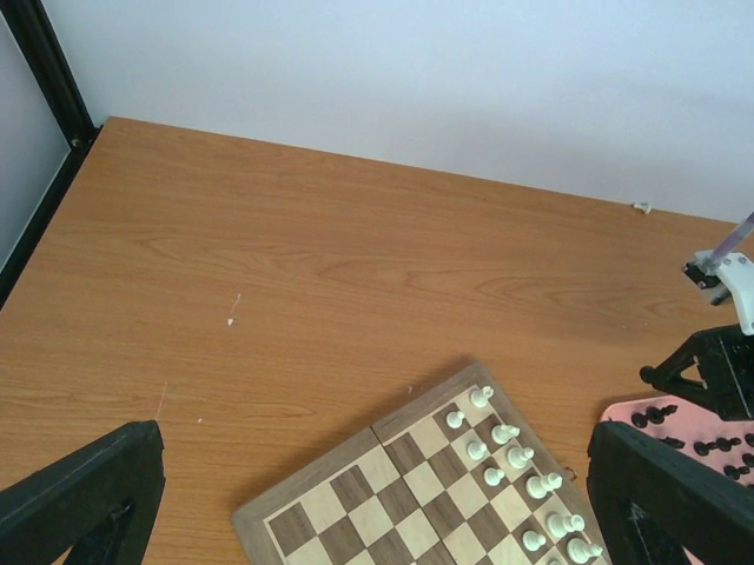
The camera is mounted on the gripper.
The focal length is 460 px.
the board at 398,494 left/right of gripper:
right
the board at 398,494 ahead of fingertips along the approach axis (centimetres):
22.1
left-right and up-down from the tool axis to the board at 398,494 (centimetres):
right by 2.1 / down by 27.1
